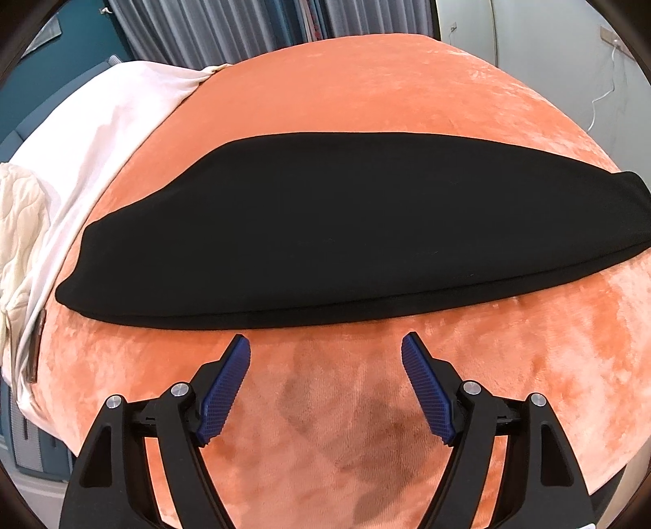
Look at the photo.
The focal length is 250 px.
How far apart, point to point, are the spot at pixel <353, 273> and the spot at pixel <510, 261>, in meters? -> Roughly 0.111 meters
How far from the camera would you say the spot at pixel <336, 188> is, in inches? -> Roughly 7.6 inches
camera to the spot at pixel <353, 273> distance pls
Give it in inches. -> Roughly 6.1 inches
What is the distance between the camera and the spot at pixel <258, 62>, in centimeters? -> Roughly 82.1 centimeters
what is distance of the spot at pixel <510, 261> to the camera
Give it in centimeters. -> Roughly 14.0 centimeters
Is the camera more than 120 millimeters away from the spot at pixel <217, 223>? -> Yes
